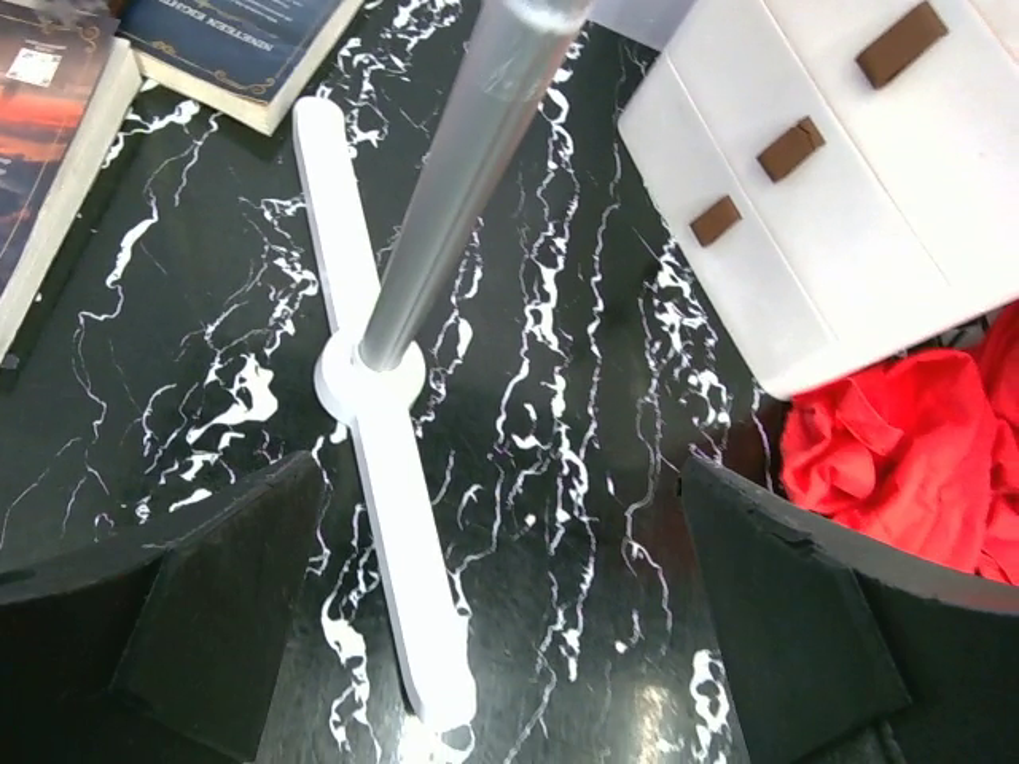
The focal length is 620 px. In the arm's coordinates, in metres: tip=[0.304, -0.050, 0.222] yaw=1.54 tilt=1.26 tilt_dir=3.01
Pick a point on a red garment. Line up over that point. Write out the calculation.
Red garment: at (903, 452)
Going straight down, the gripper lands at: (388, 556)
Offset right in the image ≈ 0.335 m
Offset up in the image ≈ 0.079 m
Image right, in the arm's axes = (cos(yaw), sin(yaw)) = (cos(1.54), sin(1.54)) = (0.031, 1.000)
Image up, in the arm's axes = (-sin(yaw), cos(yaw)) = (-1.000, 0.031)
Move = offset right × image right + offset up × image up = 0.335 × (0.031, 1.000) + 0.079 × (-1.000, 0.031) = (-0.069, 0.337) m
New position = tip + move = (0.304, -0.050) + (-0.069, 0.337) = (0.235, 0.287) m
Distance to move = √((-0.069)² + 0.337²) = 0.344 m
Lined up already (within 0.02 m)? 0.344 ≥ 0.02, so no
